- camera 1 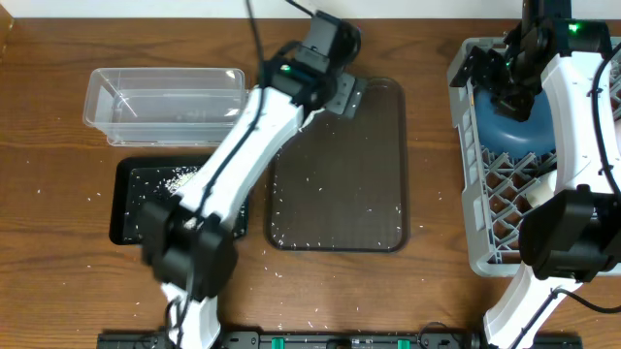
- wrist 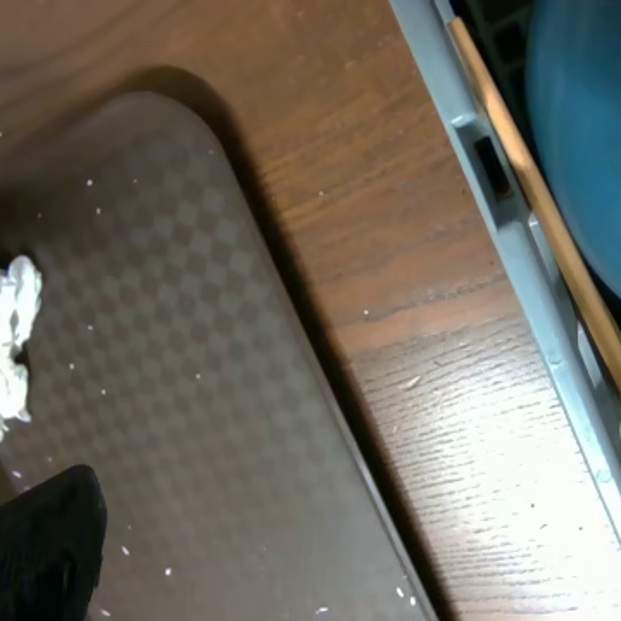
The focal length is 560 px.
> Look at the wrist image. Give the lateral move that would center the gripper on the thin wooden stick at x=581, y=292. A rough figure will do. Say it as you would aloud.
seven centimetres to the right
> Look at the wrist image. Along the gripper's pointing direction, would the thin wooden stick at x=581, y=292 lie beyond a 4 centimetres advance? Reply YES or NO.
YES
